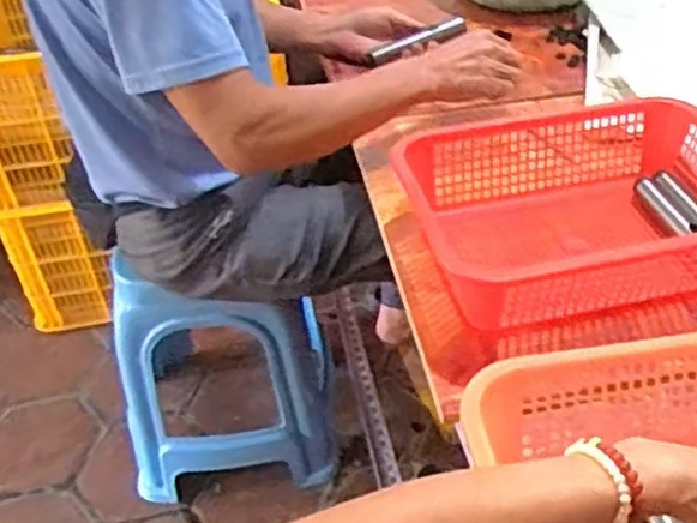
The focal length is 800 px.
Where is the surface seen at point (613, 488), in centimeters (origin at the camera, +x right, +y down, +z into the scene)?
(13.3, 11.4, 39.2)

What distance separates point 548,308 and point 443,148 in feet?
0.72

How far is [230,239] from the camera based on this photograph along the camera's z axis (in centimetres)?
103.8

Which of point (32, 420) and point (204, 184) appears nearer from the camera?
point (204, 184)

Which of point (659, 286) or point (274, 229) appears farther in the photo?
point (274, 229)

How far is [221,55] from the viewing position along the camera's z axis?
81.8 cm

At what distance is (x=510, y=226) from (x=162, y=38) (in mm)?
408

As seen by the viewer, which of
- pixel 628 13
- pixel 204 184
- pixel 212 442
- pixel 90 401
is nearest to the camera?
pixel 204 184

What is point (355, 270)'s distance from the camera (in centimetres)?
101.3

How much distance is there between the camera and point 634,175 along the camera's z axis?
83.7cm

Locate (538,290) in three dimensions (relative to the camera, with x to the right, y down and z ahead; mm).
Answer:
(163, 25, 678)

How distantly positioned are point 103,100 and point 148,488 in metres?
0.70

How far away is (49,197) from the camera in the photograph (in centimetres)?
161.6

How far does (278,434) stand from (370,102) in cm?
62.1

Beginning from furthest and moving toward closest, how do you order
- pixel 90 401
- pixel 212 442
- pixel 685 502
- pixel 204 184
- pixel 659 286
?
pixel 90 401
pixel 212 442
pixel 204 184
pixel 659 286
pixel 685 502

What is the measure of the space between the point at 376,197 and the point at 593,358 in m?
0.40

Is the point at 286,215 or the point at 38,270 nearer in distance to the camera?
the point at 286,215

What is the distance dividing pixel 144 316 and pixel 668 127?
0.76 metres

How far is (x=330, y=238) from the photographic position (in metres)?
1.02

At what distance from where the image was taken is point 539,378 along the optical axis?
56.5 centimetres

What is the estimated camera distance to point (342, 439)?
1.48 m

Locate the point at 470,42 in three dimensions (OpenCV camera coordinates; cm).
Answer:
(15.2, -27.2, 98.8)

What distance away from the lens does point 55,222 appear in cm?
152.2
